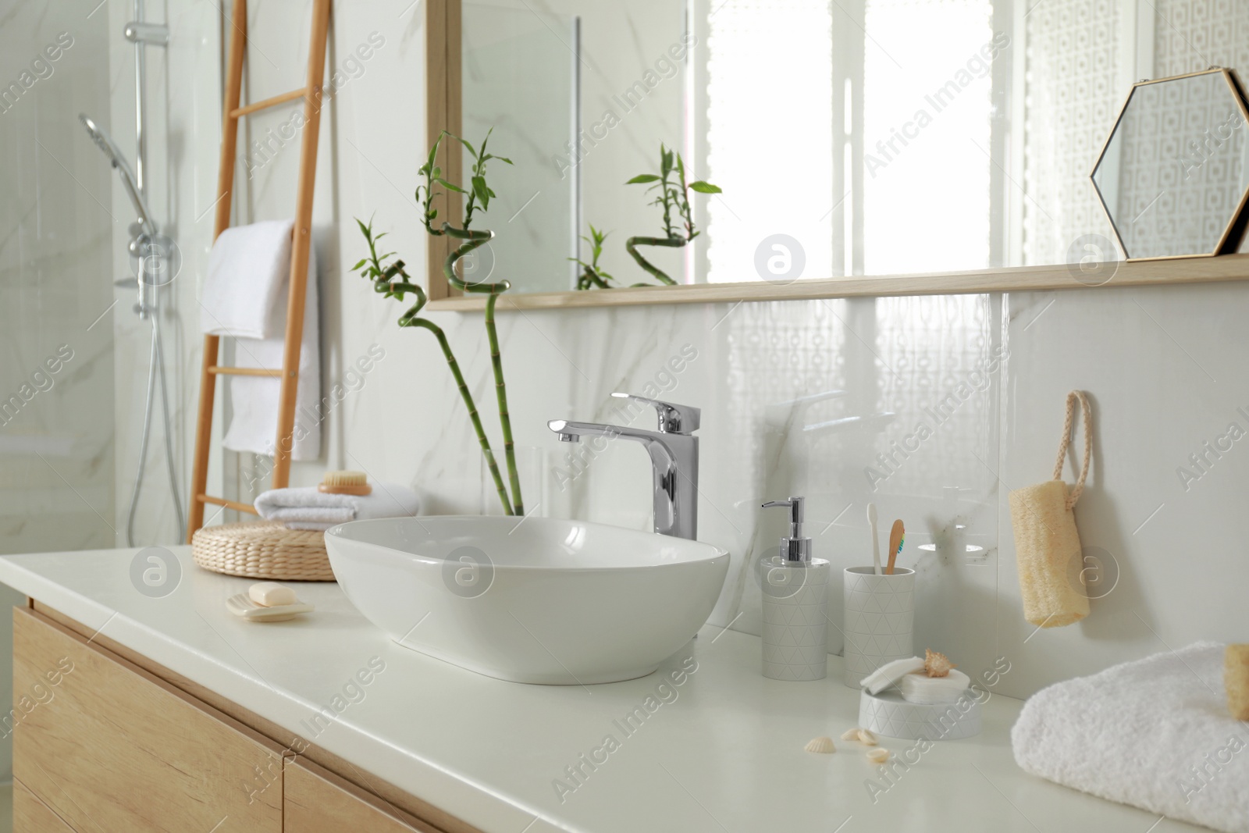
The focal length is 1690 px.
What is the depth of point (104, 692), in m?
2.064
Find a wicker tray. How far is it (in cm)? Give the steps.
Position in the image: (262, 551)
Edge pixels: (191, 543), (329, 558)
Apparent size = √((329 − 191)² + (558 − 543)²) = 139 px
Real size ≈ 19.0 cm
Depth = focal length × real size ÷ apparent size = 1690 × 19.0 ÷ 139 = 231.0 cm
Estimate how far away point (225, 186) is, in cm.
310.0
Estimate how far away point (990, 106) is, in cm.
180.1
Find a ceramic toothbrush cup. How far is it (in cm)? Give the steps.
Position in the image: (877, 620)
Edge pixels: (857, 687), (894, 567)
Apparent size = √((894 − 857)² + (687 − 567)²) = 126 px
Real size ≈ 13.3 cm
Depth = focal length × real size ÷ apparent size = 1690 × 13.3 ÷ 126 = 178.4 cm
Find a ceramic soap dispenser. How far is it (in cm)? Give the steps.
Position in the image: (795, 605)
Edge pixels: (792, 497), (796, 678)
Apparent size = √((796 − 792)² + (678 − 497)²) = 181 px
Real size ≈ 19.7 cm
Depth = focal length × real size ÷ apparent size = 1690 × 19.7 ÷ 181 = 183.9 cm
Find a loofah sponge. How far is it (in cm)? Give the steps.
Position in the image: (1048, 555)
Edge pixels: (1038, 485), (1058, 626)
Apparent size = √((1058 − 1038)² + (626 − 485)²) = 142 px
Real size ≈ 14.5 cm
Depth = focal length × real size ÷ apparent size = 1690 × 14.5 ÷ 142 = 172.6 cm
